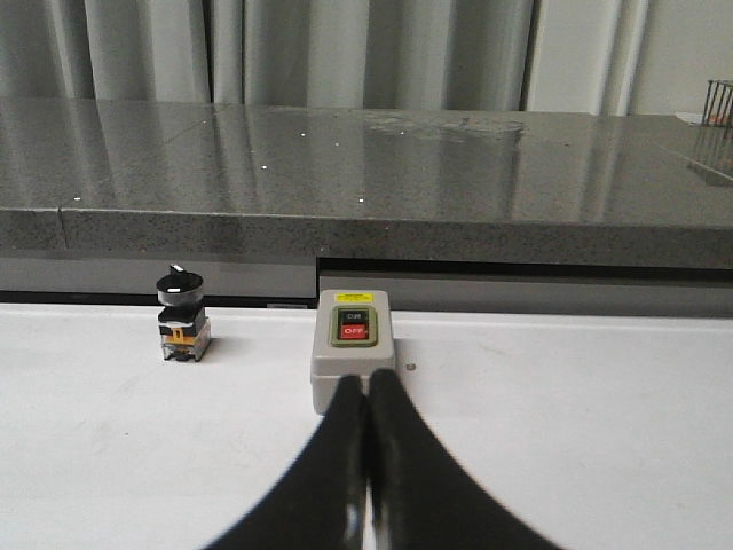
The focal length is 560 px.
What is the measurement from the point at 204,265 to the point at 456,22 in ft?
2.590

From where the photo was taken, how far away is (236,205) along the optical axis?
0.508 meters

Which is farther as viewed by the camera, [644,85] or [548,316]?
[644,85]

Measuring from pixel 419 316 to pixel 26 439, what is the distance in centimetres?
31.4

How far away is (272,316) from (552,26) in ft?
2.694

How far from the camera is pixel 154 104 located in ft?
3.512

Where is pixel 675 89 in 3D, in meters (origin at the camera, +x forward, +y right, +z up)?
(1.050, 0.564, 0.321)

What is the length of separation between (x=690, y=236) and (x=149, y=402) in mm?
449

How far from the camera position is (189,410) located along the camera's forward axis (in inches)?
15.48

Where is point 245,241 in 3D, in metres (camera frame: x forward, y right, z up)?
(0.494, -0.110, 0.019)

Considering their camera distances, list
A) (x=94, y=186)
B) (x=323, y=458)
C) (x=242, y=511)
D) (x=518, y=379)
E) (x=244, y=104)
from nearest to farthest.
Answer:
(x=323, y=458)
(x=242, y=511)
(x=518, y=379)
(x=94, y=186)
(x=244, y=104)

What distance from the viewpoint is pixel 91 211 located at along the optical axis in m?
0.488

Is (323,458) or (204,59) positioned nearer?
(323,458)

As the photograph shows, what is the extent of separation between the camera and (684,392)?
41.3 cm

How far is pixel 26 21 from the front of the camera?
107.5 cm

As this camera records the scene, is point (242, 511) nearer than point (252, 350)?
Yes

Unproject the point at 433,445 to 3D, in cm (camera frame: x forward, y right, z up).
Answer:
(8.5, 0.9, -2.8)

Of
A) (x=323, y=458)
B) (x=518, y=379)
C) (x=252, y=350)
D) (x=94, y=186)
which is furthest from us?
(x=94, y=186)

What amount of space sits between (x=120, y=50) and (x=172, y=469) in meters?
0.972

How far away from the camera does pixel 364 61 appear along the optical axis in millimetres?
1105

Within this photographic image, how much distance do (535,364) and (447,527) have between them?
403 millimetres

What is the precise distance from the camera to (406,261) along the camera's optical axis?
51.5cm

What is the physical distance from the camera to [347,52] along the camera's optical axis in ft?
3.648
